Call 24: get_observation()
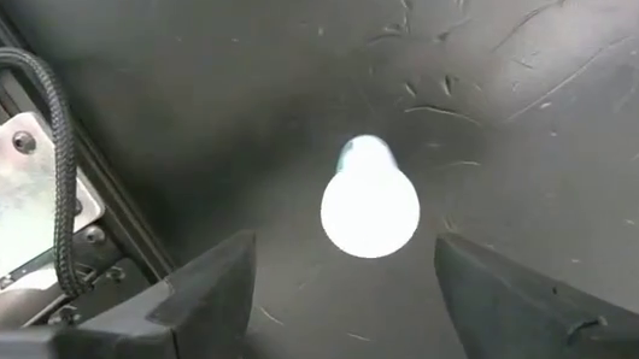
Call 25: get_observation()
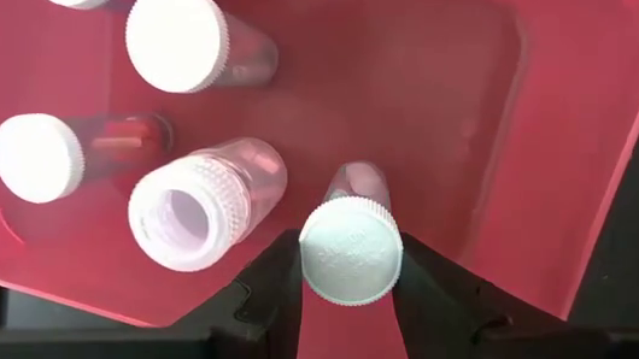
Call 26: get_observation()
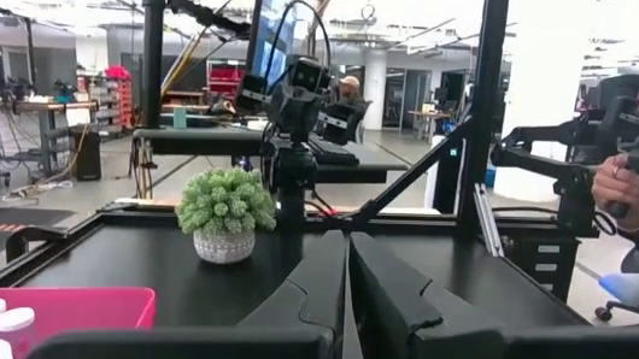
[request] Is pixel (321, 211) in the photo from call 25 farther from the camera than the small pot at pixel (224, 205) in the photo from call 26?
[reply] Nope
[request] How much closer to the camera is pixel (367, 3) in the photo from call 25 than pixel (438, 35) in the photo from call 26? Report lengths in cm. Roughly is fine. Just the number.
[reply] 409
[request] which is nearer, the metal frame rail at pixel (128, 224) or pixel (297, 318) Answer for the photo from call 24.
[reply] metal frame rail at pixel (128, 224)
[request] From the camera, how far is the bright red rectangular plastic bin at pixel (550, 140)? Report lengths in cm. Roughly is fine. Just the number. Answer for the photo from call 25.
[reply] 15
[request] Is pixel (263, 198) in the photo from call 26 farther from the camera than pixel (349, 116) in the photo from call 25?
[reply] Yep
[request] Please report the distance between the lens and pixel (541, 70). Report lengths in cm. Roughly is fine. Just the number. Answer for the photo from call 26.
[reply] 350
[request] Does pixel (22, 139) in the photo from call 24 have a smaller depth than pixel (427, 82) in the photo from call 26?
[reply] Yep
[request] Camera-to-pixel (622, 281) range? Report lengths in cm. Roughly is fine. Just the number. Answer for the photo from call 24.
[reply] 22
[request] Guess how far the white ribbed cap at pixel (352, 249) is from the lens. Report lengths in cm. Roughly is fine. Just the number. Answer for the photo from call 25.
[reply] 10
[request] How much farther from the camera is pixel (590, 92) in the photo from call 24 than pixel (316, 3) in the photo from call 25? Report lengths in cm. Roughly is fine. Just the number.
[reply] 4
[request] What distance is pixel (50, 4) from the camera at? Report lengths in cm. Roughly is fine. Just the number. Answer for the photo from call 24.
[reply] 19
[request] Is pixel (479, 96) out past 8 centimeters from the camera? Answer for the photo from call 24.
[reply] Yep
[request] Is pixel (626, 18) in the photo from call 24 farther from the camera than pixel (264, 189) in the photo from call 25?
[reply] Yep
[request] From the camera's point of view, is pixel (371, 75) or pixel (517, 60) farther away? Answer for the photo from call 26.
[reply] pixel (371, 75)
